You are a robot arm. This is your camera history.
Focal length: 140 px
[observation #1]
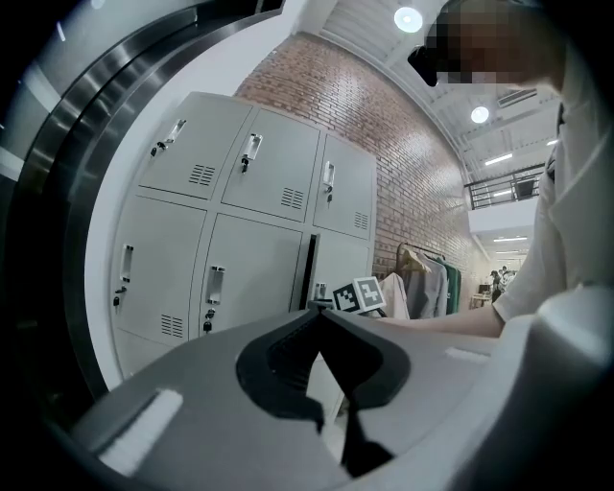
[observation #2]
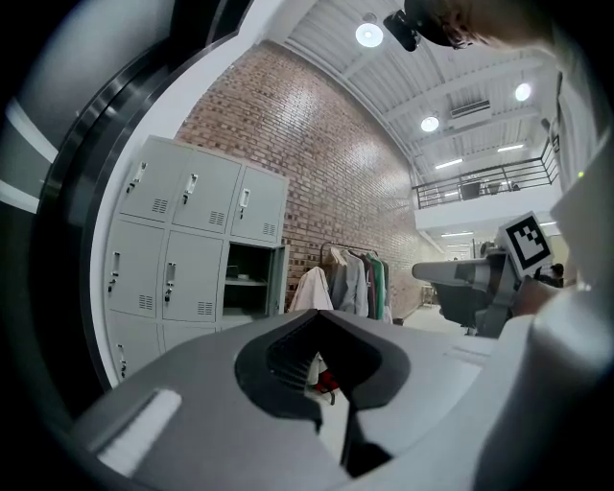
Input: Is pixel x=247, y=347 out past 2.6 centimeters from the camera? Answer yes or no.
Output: Yes.
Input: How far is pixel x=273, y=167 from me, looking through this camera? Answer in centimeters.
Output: 122.8
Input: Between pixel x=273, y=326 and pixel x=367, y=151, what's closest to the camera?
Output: pixel x=273, y=326
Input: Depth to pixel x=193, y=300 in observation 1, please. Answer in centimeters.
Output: 30.9
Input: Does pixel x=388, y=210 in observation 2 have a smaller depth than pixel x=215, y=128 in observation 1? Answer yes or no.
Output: No.
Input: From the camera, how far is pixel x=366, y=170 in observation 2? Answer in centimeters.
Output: 205.0
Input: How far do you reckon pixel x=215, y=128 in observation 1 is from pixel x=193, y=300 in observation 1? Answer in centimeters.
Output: 53.5
